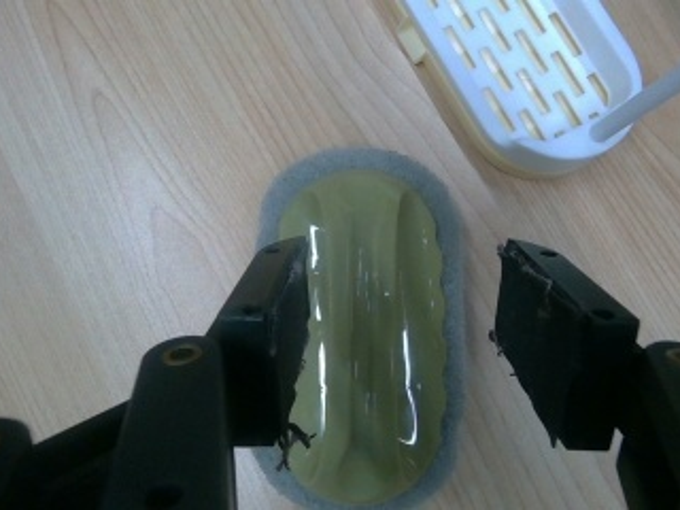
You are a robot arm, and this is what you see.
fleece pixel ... not in frame
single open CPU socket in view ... nope
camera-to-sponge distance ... 0.150m
